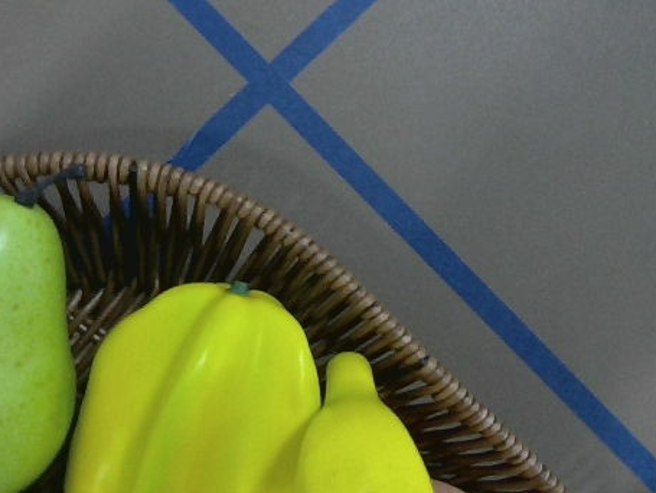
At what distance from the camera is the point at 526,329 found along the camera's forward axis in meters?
0.246

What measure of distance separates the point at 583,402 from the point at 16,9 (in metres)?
0.246

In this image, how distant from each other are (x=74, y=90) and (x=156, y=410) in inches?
4.71

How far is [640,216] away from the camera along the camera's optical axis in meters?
0.247

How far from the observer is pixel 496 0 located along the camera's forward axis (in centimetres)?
23.8

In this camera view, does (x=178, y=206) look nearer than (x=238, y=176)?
Yes

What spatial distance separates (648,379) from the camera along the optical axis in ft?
0.825

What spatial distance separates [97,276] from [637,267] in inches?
7.62

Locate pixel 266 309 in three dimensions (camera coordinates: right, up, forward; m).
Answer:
(-0.017, -0.017, 0.185)

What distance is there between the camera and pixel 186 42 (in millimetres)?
230

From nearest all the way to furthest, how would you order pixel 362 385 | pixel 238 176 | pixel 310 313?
pixel 362 385 < pixel 310 313 < pixel 238 176

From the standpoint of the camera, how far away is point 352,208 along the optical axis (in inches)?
9.38

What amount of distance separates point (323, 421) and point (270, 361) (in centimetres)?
2.2

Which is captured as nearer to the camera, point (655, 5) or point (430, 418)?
point (430, 418)

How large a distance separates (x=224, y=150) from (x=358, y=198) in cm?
5.1

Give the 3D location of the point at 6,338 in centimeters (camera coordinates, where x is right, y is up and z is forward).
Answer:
(-8.0, -2.3, 16.8)

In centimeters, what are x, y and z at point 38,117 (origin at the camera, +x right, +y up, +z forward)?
(-10.0, 4.5, 22.8)

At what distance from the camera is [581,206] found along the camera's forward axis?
0.245 metres

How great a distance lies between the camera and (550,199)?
244mm

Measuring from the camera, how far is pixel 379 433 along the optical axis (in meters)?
0.159

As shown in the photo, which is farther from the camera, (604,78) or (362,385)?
(604,78)

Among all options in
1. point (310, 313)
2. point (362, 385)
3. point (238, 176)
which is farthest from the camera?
point (238, 176)

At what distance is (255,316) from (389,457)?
52 millimetres
